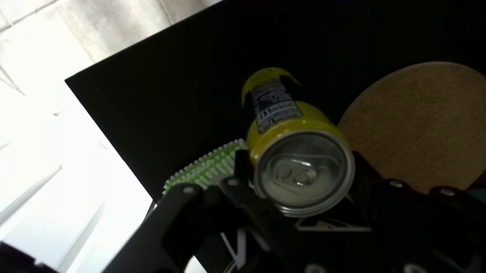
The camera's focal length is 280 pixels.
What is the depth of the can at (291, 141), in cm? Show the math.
Real size ~ 5.0 cm
Edge pixels: (248, 148), (342, 133)
Apparent size = sqrt((342 - 248)**2 + (148 - 133)**2) = 95 px
Distance from the camera = focal length * real size / apparent size = 280 * 5.0 / 95 = 14.7 cm
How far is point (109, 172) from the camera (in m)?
1.039
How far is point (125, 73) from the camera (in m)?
0.260
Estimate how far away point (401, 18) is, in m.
0.246
